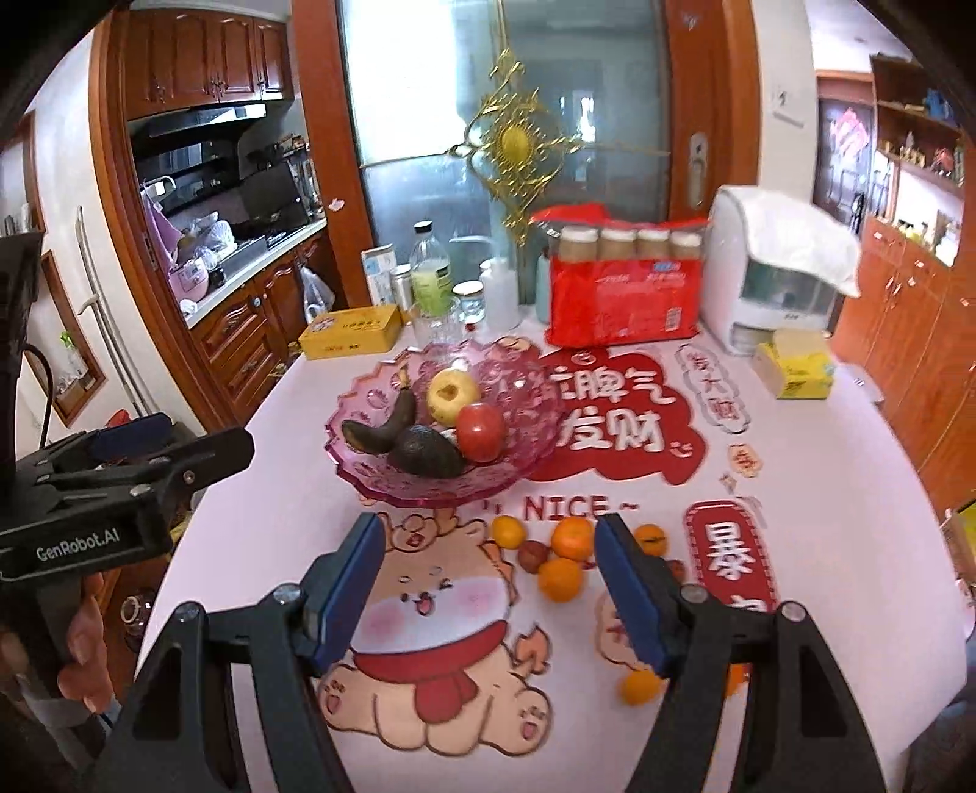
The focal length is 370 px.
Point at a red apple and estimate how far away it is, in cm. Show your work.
Location: (482, 430)
Edges: (481, 402), (481, 462)
Apparent span = 462 − 402 = 60 px
True span ≈ 6.5 cm
Distance from the camera = focal length × true span ÷ apparent span = 370 × 6.5 ÷ 60 = 40.1 cm
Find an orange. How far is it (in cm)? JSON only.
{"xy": [560, 576], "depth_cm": 29.8}
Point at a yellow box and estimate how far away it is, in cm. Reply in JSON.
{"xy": [357, 331], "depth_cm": 62.1}
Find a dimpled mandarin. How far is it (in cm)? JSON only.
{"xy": [506, 529], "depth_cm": 34.6}
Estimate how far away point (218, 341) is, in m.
1.148
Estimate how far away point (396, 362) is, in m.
0.501
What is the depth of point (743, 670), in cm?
20.9
